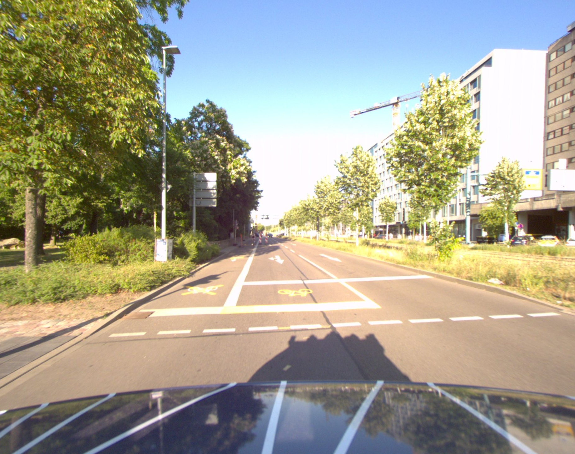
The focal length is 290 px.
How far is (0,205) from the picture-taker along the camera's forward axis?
24.3m

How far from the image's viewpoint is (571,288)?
6.63 m

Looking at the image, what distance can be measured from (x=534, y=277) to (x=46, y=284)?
39.6ft

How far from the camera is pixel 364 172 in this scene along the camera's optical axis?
20189mm

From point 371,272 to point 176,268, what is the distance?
295 inches

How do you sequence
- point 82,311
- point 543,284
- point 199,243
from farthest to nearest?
point 199,243
point 543,284
point 82,311

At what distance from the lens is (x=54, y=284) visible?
6.47 meters

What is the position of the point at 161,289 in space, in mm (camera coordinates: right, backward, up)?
(-3660, -8134, -1808)

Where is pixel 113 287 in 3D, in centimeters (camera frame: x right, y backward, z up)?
(-424, -682, -147)

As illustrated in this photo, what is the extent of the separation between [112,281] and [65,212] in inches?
974

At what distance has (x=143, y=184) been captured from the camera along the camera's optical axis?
14656mm

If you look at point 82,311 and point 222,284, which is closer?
point 82,311

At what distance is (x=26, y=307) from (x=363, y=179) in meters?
18.7

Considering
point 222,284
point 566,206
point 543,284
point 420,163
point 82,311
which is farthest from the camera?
point 566,206

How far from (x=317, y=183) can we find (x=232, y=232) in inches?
709

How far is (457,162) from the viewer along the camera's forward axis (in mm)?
11682

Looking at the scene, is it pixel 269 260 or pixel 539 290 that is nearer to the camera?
pixel 539 290

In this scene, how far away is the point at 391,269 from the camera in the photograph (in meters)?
11.8

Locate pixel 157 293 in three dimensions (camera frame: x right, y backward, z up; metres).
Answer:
(-3.47, -7.46, -1.78)

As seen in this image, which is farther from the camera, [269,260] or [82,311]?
[269,260]

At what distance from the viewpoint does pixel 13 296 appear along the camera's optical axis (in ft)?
20.0

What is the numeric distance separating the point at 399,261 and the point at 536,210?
1790 inches

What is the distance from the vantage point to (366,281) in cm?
938
